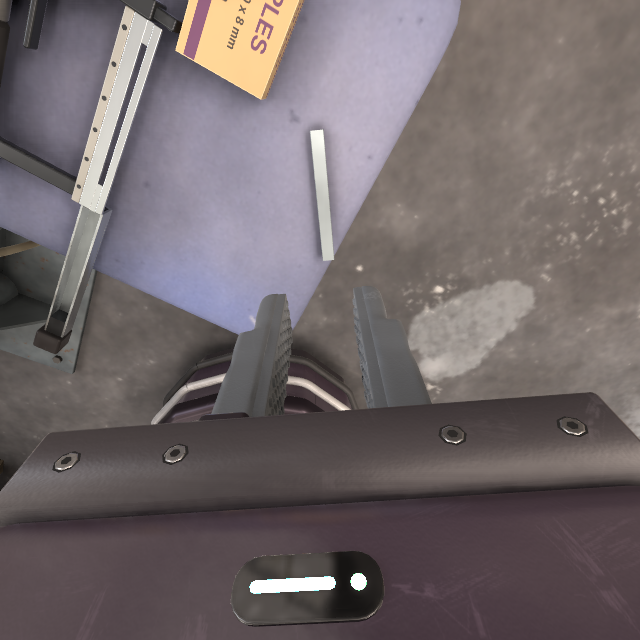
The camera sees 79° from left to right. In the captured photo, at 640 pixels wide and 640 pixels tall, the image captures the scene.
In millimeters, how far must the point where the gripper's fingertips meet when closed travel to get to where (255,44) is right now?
216

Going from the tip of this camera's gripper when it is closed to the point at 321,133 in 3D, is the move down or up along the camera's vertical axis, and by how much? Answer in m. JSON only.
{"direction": "up", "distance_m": 0.147}

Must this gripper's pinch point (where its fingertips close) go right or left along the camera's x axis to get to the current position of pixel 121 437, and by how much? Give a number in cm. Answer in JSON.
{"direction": "left", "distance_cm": 4.0}

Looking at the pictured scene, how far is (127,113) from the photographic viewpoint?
28.4cm

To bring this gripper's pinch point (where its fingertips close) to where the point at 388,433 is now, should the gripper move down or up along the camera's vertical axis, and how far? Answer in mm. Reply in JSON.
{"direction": "down", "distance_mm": 24}

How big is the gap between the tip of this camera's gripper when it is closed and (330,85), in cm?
22.8

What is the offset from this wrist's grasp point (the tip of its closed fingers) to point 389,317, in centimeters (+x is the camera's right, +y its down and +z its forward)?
(16.8, -0.2, 77.7)

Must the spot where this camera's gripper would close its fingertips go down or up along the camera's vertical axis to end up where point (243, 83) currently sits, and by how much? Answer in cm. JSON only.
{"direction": "up", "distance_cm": 16.5}

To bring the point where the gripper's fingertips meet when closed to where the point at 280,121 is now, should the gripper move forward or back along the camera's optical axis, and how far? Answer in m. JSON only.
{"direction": "forward", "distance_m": 0.152}

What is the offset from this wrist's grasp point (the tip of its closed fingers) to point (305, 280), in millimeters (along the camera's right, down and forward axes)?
(-15, -36, 227)

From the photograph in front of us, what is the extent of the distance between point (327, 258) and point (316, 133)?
0.108 meters

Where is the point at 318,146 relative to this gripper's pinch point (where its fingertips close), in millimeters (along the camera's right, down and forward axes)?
(-2, -139, 154)

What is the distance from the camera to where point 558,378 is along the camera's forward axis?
103.5 centimetres

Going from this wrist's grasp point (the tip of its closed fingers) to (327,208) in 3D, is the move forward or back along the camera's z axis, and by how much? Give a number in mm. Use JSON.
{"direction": "forward", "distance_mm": 180}

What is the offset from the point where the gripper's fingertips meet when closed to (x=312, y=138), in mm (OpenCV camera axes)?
(-7, -144, 151)

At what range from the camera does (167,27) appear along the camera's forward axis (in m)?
0.261

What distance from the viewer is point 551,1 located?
0.636 m

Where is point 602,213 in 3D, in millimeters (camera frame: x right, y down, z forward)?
(591, -223, 811)
